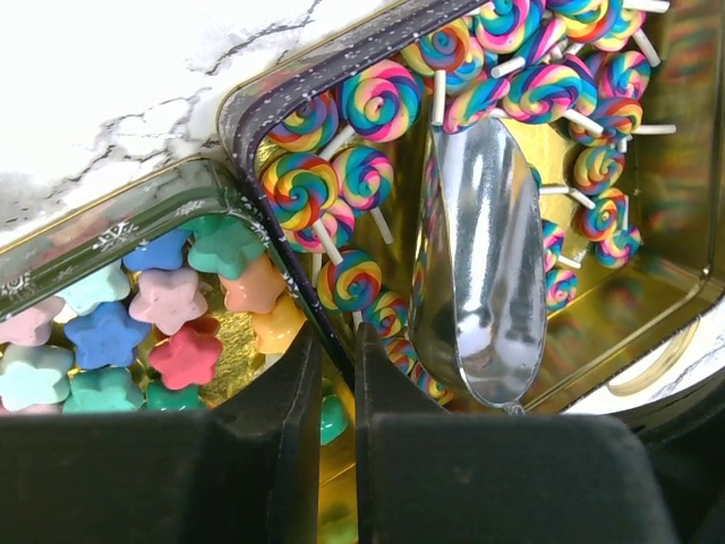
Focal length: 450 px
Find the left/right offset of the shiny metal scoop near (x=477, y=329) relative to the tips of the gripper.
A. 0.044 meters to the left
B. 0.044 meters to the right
B
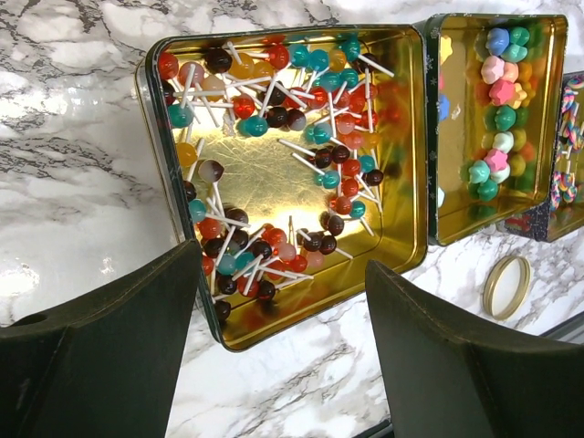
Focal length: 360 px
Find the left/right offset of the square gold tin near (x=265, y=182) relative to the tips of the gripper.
0.014 meters to the left.
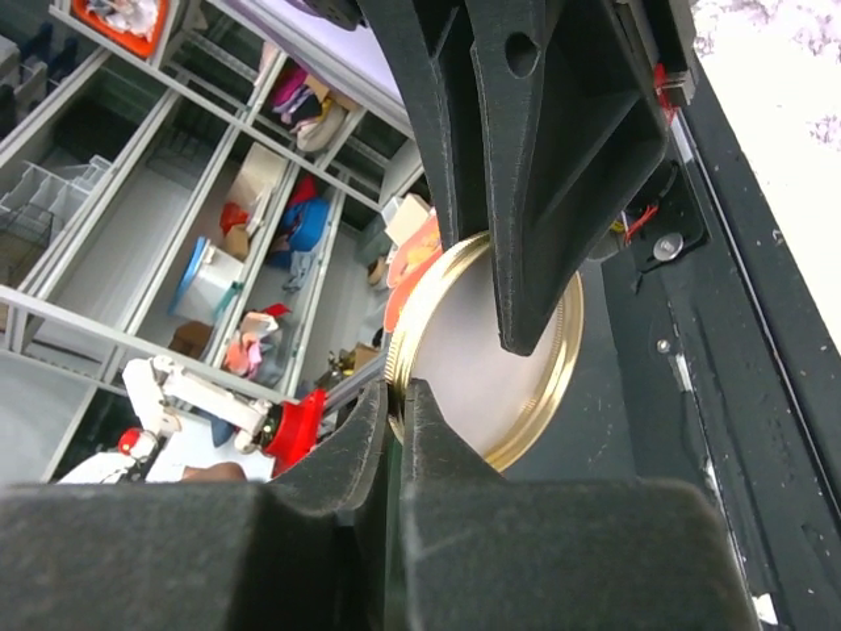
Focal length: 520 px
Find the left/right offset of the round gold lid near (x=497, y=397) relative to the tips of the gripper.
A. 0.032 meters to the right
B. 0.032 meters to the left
A
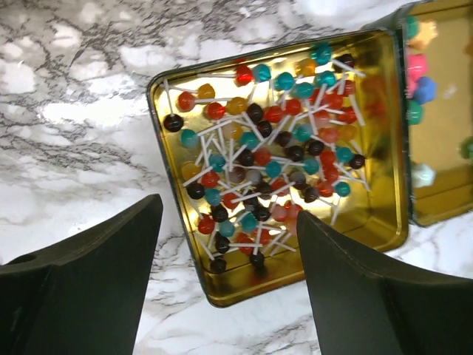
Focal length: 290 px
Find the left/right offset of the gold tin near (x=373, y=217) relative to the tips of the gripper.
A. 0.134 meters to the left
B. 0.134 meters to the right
B
